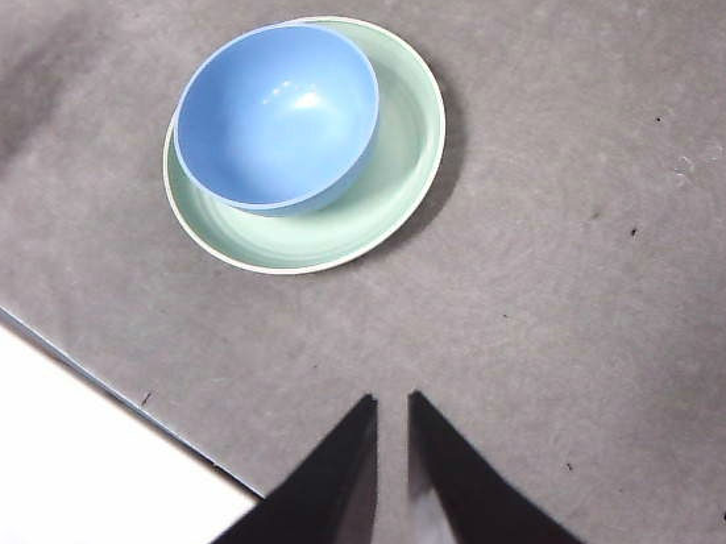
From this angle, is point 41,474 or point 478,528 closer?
point 478,528

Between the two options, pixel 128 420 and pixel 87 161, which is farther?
pixel 87 161

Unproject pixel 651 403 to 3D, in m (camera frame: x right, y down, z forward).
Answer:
(0.165, 0.075, 0.334)

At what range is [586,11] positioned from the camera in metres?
0.426

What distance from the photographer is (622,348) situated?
0.347 meters

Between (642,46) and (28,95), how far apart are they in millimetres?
485

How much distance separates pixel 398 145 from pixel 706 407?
0.819 feet

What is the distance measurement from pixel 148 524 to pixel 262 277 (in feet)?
0.553

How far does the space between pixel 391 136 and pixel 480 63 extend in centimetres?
8.8

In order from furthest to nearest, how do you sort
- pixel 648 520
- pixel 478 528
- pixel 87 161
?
pixel 87 161 > pixel 648 520 > pixel 478 528

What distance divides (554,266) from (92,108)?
382mm

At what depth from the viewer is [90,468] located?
0.392 meters

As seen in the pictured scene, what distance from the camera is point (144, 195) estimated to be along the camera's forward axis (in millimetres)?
455

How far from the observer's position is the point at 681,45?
0.401 meters

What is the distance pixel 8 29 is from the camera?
0.544m

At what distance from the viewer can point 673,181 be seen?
37.2 centimetres

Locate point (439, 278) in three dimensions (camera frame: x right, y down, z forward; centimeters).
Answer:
(5.0, 0.4, 38.4)

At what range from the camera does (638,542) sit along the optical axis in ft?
1.028

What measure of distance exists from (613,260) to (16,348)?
1.347 feet

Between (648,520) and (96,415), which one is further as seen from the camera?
(96,415)

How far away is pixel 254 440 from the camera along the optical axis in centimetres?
37.6

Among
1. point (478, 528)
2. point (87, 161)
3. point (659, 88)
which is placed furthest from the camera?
point (87, 161)

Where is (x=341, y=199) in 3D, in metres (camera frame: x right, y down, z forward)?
(-0.015, -0.050, 0.411)
